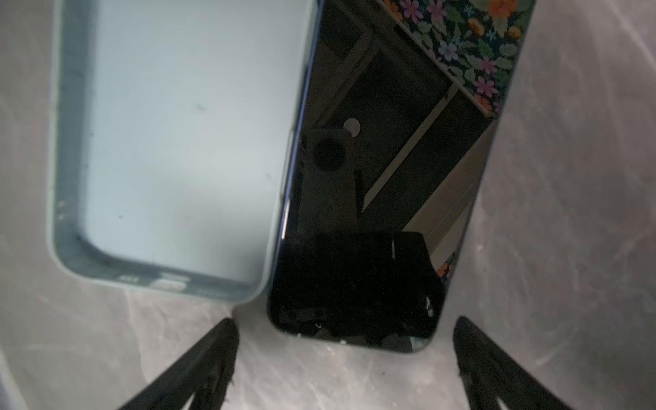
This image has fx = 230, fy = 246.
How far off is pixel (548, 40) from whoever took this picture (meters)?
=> 0.089
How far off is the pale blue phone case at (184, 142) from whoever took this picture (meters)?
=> 0.082
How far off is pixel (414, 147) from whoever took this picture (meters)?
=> 0.090
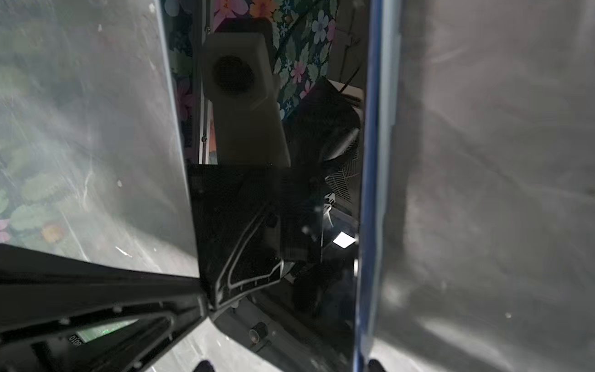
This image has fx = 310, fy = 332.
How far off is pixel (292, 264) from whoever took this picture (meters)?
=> 0.096
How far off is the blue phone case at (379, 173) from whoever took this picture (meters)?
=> 0.082
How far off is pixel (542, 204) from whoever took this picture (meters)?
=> 0.068
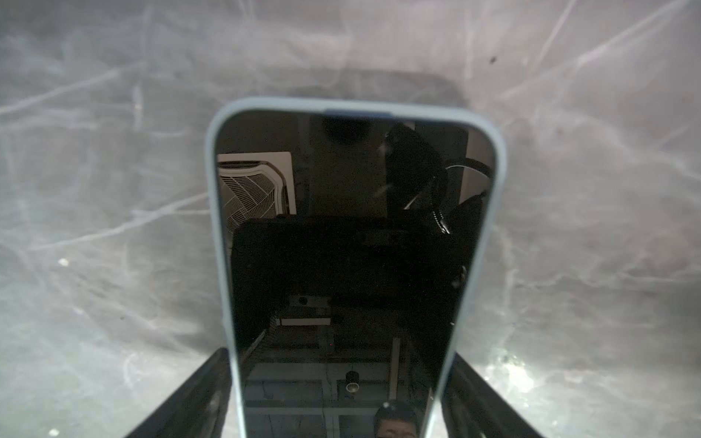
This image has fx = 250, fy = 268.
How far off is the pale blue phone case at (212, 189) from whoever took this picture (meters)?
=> 0.075
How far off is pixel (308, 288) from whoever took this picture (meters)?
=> 0.082
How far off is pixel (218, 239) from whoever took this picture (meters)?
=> 0.080
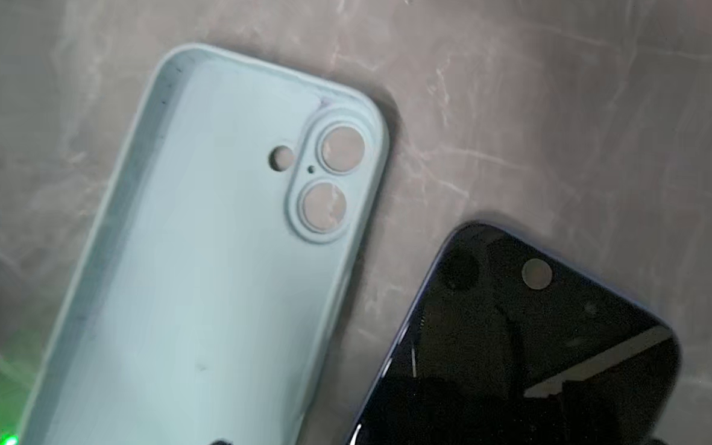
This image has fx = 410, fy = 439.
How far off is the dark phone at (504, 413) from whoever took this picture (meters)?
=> 0.107
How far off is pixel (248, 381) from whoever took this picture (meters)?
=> 0.125
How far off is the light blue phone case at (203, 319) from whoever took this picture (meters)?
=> 0.130
